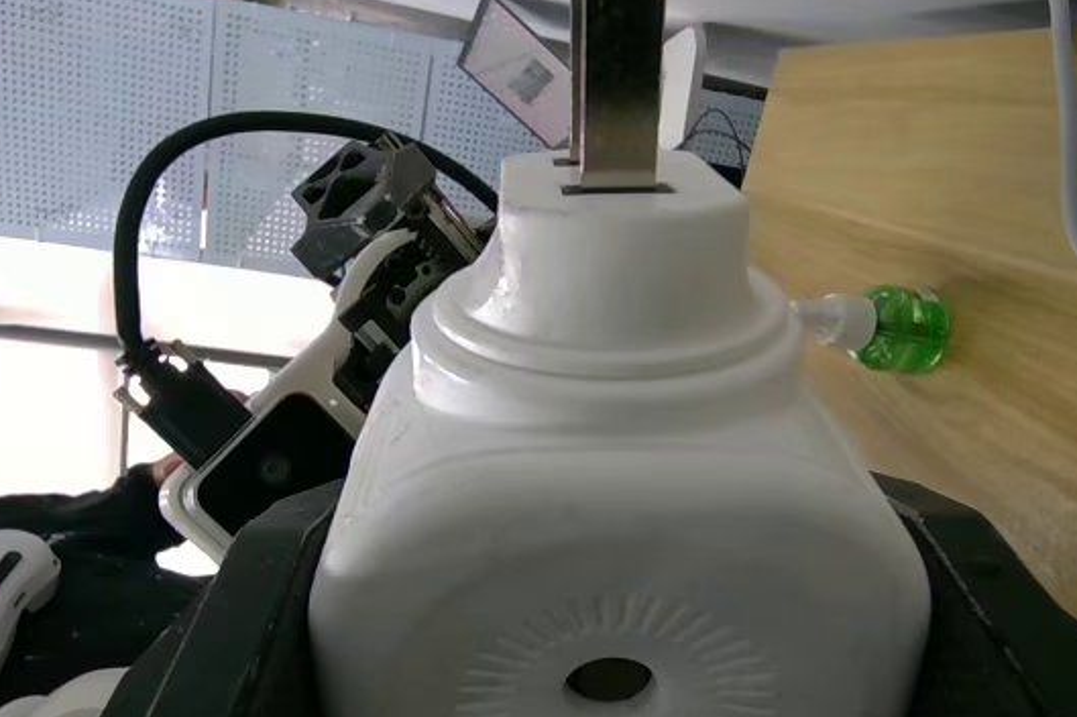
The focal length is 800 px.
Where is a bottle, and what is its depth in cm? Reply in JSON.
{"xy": [894, 331], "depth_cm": 42.1}
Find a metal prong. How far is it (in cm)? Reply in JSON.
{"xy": [613, 159], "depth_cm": 7.2}
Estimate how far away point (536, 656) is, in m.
0.071
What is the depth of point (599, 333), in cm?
6.7
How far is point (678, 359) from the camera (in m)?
0.066
